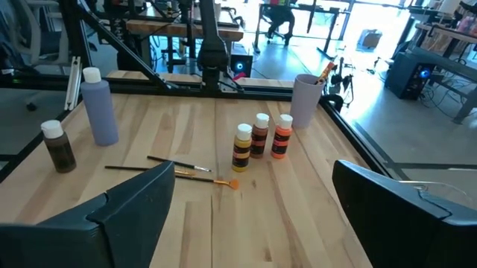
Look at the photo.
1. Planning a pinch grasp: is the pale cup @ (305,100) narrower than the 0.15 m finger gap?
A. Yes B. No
A. Yes
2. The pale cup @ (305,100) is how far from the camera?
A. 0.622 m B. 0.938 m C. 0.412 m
A. 0.622 m
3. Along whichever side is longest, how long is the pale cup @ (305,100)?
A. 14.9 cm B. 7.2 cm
A. 14.9 cm
